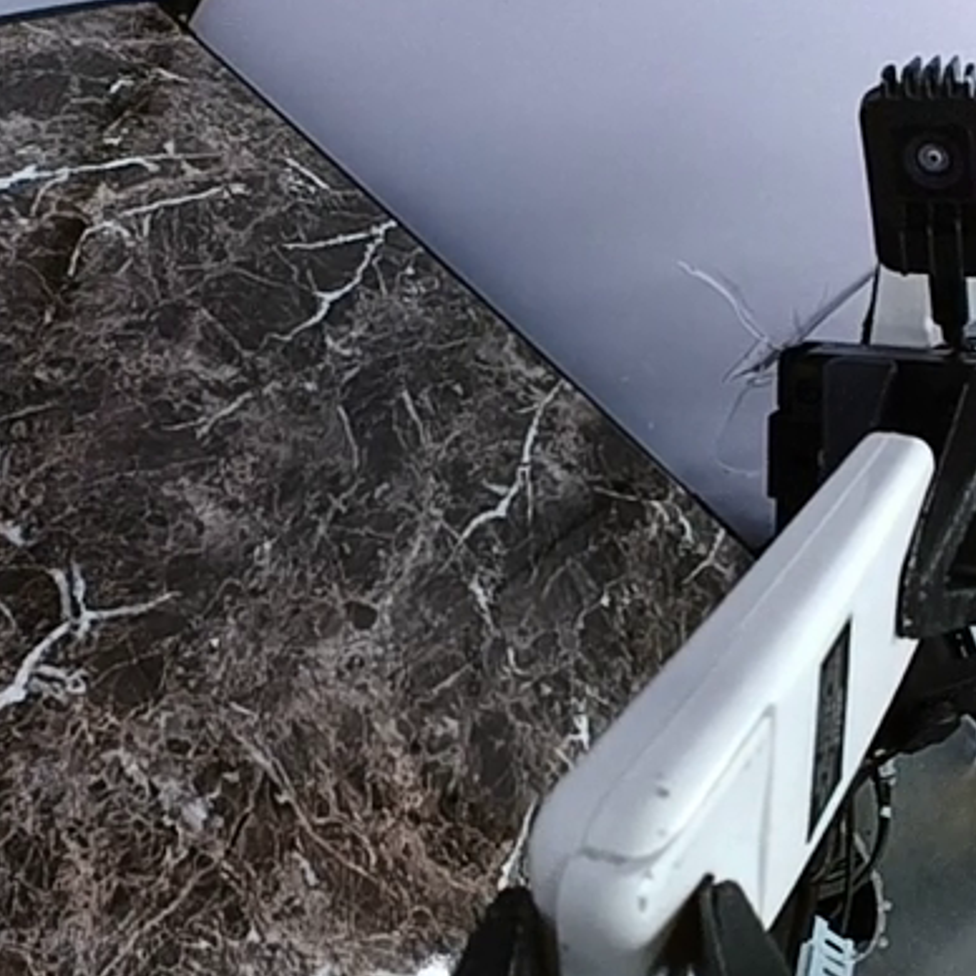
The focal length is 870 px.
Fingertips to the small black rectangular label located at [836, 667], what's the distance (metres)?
0.054 m

